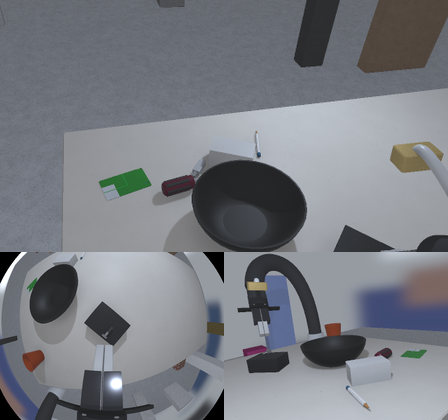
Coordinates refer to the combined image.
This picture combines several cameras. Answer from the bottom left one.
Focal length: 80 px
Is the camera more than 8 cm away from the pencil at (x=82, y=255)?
Yes.

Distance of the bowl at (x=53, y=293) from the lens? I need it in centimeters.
19.1 cm.

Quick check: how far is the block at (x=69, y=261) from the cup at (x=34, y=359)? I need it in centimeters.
35.8 cm.

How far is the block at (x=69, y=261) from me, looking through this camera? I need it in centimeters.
14.7 cm.

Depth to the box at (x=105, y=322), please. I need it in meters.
0.188 m.

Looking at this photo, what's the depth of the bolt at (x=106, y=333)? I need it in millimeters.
182 mm.

